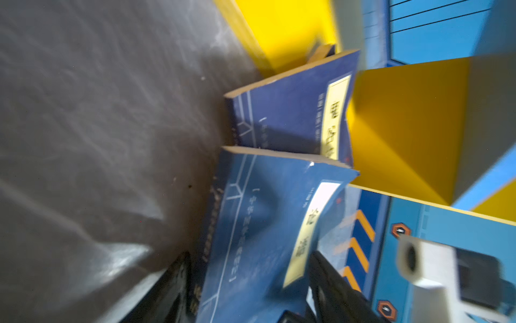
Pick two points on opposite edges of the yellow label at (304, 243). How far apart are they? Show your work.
Physical span ~ 8.9 cm
Opposite edges: (288, 285), (329, 182)
Apparent span = sqrt((329 - 288)**2 + (285 - 182)**2) = 111 px
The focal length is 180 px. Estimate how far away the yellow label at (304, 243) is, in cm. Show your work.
Distance from the camera = focal length * physical span / apparent span = 180 * 8.9 / 111 = 14.4 cm
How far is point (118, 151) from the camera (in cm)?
7.4
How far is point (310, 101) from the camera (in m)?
0.123
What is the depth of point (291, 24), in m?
0.132
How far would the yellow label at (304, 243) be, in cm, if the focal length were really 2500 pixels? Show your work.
Distance from the camera = focal length * physical span / apparent span = 2500 * 8.9 / 111 = 200.5 cm
